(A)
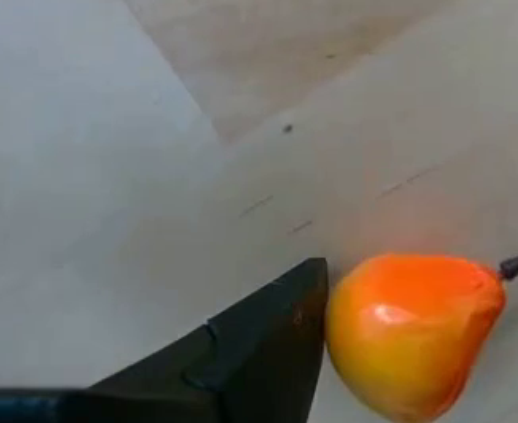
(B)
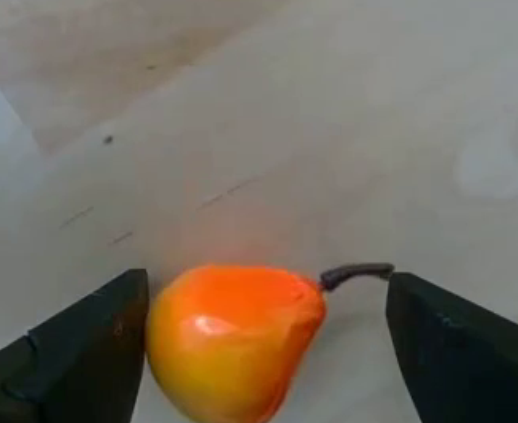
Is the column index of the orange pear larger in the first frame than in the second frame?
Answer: yes
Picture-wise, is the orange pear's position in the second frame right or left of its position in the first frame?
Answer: left
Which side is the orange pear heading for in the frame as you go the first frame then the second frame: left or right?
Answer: left
